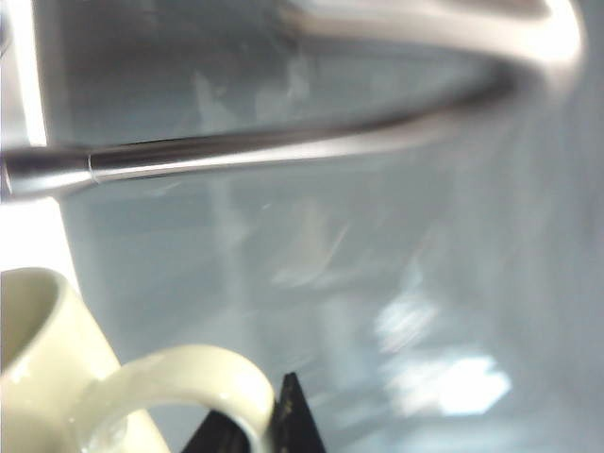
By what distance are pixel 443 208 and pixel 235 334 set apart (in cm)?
20.3

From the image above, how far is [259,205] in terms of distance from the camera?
35.4 centimetres

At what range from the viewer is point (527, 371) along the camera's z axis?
1.145 feet

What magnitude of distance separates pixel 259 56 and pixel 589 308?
0.327 metres

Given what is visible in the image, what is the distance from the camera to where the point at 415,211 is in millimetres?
343

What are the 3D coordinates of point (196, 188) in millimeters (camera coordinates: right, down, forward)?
(-92, -31, 357)

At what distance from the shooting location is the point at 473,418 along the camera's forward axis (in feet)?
1.176

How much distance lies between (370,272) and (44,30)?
335 millimetres

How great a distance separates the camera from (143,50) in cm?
34.9

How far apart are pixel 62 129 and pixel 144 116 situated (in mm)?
73

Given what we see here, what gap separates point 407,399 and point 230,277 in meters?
0.181

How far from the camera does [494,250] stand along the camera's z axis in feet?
1.116

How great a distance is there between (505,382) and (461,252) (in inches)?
4.48

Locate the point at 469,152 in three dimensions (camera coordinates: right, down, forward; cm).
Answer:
(12.6, -5.7, 33.5)

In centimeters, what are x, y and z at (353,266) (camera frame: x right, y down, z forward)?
(3.8, 3.4, 35.2)

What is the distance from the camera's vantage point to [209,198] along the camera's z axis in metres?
0.357

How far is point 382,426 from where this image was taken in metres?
0.368

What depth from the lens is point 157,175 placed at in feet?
0.939
